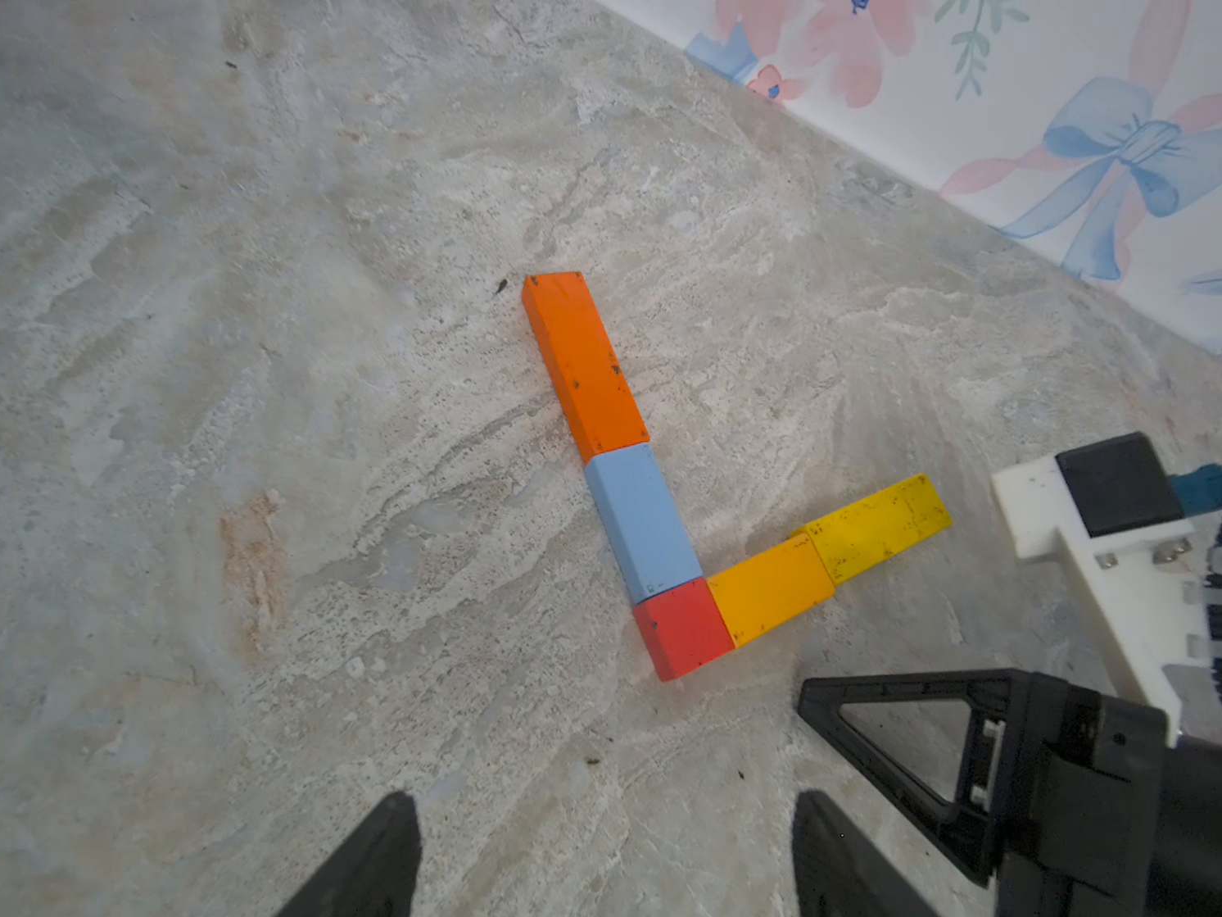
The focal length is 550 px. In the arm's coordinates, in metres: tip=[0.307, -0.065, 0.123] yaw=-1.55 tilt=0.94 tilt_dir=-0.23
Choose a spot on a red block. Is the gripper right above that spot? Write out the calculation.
Red block: pixel (678, 616)
Going straight down, the gripper lands at: (507, 790)
Error right in the image ≈ 0.061 m
Error up in the image ≈ 0.058 m
Image right, in the arm's axes = (cos(yaw), sin(yaw)) = (cos(-1.55), sin(-1.55)) = (0.021, -1.000)
Image up, in the arm's axes = (-sin(yaw), cos(yaw)) = (1.000, 0.021)
Move = error right * image right + error up * image up = 0.061 * (0.021, -1.000) + 0.058 * (1.000, 0.021) = (0.059, -0.060) m
New position = tip + move = (0.307, -0.065) + (0.059, -0.060) = (0.366, -0.125) m
Length of the move = sqrt(0.059^2 + (-0.060)^2) = 0.084 m
Lined up (within 0.02 m)? 0.084 >= 0.02, so no
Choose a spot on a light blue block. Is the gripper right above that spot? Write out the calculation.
Light blue block: pixel (650, 544)
Going straight down, the gripper lands at: (507, 790)
Error right in the image ≈ 0.050 m
Error up in the image ≈ 0.085 m
Image right, in the arm's axes = (cos(yaw), sin(yaw)) = (cos(-1.55), sin(-1.55)) = (0.021, -1.000)
Image up, in the arm's axes = (-sin(yaw), cos(yaw)) = (1.000, 0.021)
Move = error right * image right + error up * image up = 0.050 * (0.021, -1.000) + 0.085 * (1.000, 0.021) = (0.086, -0.048) m
New position = tip + move = (0.307, -0.065) + (0.086, -0.048) = (0.393, -0.113) m
Length of the move = sqrt(0.086^2 + (-0.048)^2) = 0.098 m
Lined up (within 0.02 m)? 0.098 >= 0.02, so no
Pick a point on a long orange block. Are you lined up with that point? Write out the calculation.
Long orange block: pixel (563, 315)
Going straight down, the gripper lands at: (507, 790)
Error right in the image ≈ 0.009 m
Error up in the image ≈ 0.183 m
Image right, in the arm's axes = (cos(yaw), sin(yaw)) = (cos(-1.55), sin(-1.55)) = (0.021, -1.000)
Image up, in the arm's axes = (-sin(yaw), cos(yaw)) = (1.000, 0.021)
Move = error right * image right + error up * image up = 0.009 * (0.021, -1.000) + 0.183 * (1.000, 0.021) = (0.183, -0.005) m
New position = tip + move = (0.307, -0.065) + (0.183, -0.005) = (0.490, -0.070) m
Length of the move = sqrt(0.183^2 + (-0.005)^2) = 0.183 m
Lined up (within 0.02 m)? 0.183 >= 0.02, so no
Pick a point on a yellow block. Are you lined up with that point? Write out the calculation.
Yellow block: pixel (771, 585)
Going straight down, the gripper lands at: (507, 790)
Error right in the image ≈ 0.107 m
Error up in the image ≈ 0.074 m
Image right, in the arm's axes = (cos(yaw), sin(yaw)) = (cos(-1.55), sin(-1.55)) = (0.021, -1.000)
Image up, in the arm's axes = (-sin(yaw), cos(yaw)) = (1.000, 0.021)
Move = error right * image right + error up * image up = 0.107 * (0.021, -1.000) + 0.074 * (1.000, 0.021) = (0.076, -0.105) m
New position = tip + move = (0.307, -0.065) + (0.076, -0.105) = (0.383, -0.170) m
Length of the move = sqrt(0.076^2 + (-0.105)^2) = 0.130 m
Lined up (within 0.02 m)? 0.130 >= 0.02, so no
